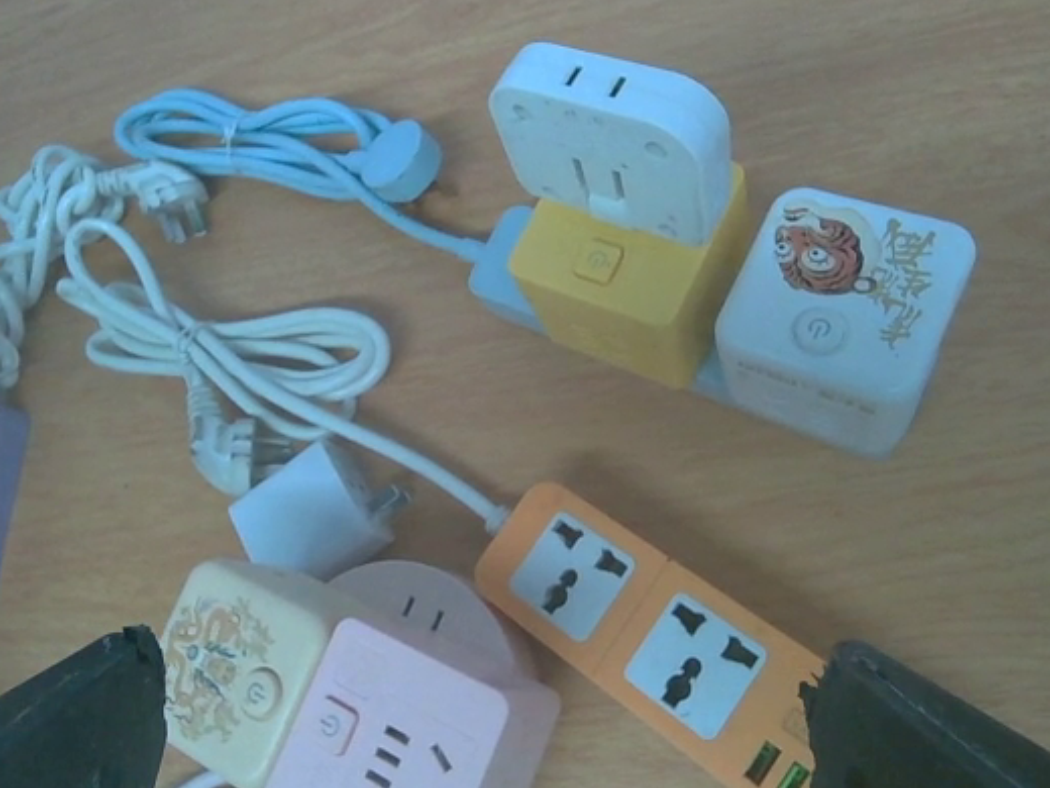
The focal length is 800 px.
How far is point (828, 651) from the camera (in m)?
0.269
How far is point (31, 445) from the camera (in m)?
0.419
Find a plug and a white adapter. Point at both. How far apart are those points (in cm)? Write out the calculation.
Plug: at (412, 752), depth ≈ 21.6 cm
White adapter: at (618, 140), depth ≈ 20.4 cm
Difference in the image plane ≈ 17.2 cm
Depth difference = 21.6 - 20.4 = 1.2 cm
Total distance = sqrt(difference in the image plane^2 + depth difference^2) = sqrt(17.2^2 + 1.2^2) = 17.2 cm
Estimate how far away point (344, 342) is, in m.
0.362
